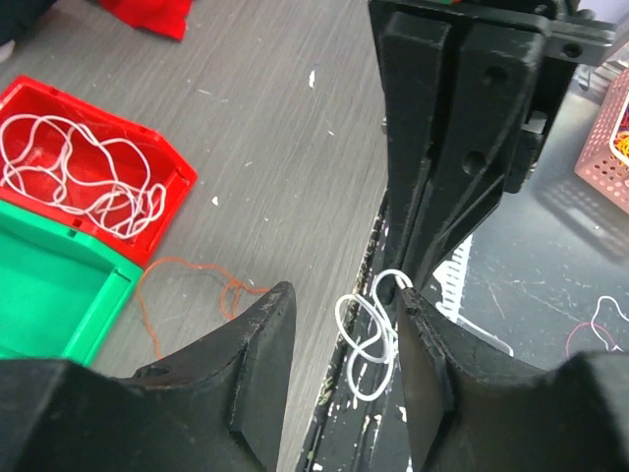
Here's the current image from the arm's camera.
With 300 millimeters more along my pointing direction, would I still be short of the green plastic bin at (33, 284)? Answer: No.
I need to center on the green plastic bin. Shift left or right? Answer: Left.
